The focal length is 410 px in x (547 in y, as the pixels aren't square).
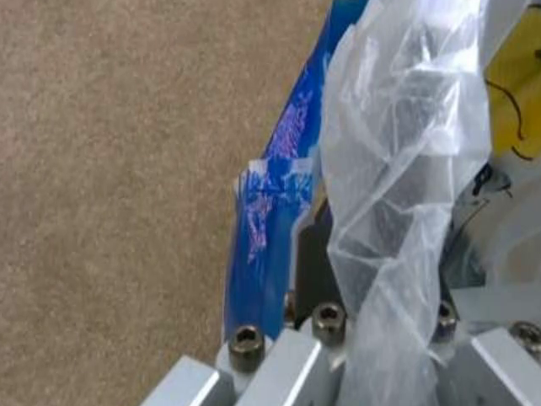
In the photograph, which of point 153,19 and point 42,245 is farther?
point 153,19

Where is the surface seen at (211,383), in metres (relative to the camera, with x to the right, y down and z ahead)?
(-0.012, 0.027, 0.082)

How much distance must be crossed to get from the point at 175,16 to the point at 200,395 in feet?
1.42

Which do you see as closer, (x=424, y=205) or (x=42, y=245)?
(x=424, y=205)

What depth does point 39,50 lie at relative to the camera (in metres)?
0.43

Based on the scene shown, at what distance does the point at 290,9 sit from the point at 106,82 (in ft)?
0.70

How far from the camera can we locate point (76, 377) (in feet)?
1.17

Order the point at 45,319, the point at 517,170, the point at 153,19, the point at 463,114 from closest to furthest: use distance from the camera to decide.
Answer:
the point at 463,114 < the point at 517,170 < the point at 45,319 < the point at 153,19

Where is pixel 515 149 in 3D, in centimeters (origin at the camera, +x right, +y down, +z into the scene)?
(14.2, -2.4, 22.1)

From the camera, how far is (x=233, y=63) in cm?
46.1

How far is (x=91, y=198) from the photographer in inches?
15.69

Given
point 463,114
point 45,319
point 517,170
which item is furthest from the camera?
point 45,319

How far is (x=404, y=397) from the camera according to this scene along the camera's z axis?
0.09 meters

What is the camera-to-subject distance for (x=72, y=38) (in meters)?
0.44

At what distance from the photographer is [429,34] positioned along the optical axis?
89mm

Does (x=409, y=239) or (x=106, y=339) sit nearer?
(x=409, y=239)

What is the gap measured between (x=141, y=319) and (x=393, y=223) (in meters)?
0.33

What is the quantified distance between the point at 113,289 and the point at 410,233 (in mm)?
340

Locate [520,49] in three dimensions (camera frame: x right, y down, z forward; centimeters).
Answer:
(11.6, -5.4, 17.8)

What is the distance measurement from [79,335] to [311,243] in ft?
1.01

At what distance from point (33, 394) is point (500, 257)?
372mm

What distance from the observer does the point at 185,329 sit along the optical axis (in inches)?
15.01

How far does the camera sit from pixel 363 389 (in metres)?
0.09
